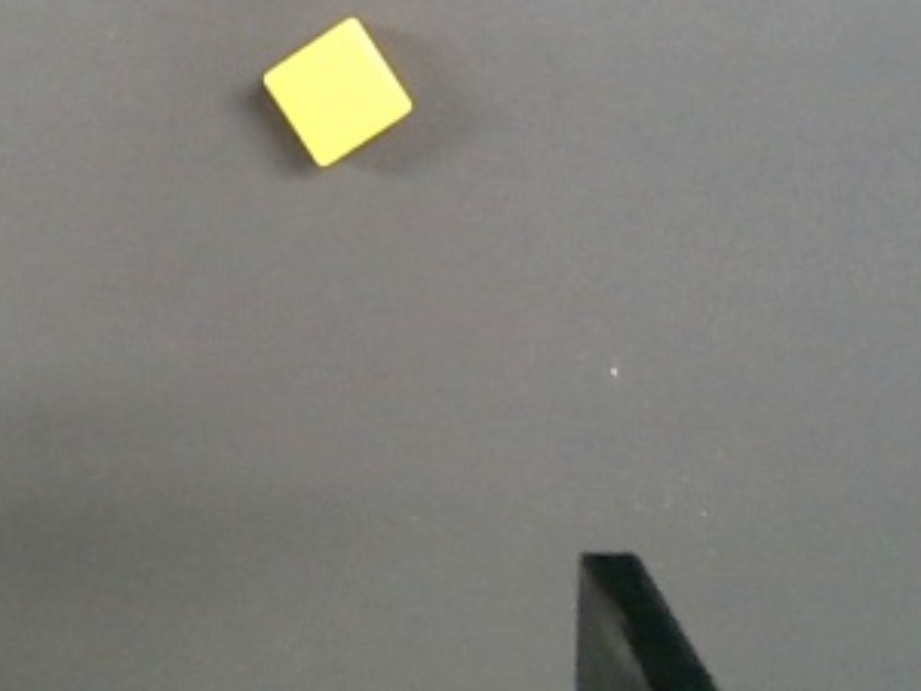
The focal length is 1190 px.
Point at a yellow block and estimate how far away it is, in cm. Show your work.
Pixel: (333, 87)
Edge pixels: (307, 44), (369, 140)
Apparent size = sqrt((369 - 307)^2 + (140 - 44)^2) = 114 px
Actual size ≈ 5.1 cm
Distance from the camera = focal length * actual size / apparent size = 1190 * 5.1 / 114 = 53.2 cm
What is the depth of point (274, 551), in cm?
61.0
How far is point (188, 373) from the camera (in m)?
0.601
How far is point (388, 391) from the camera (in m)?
0.598
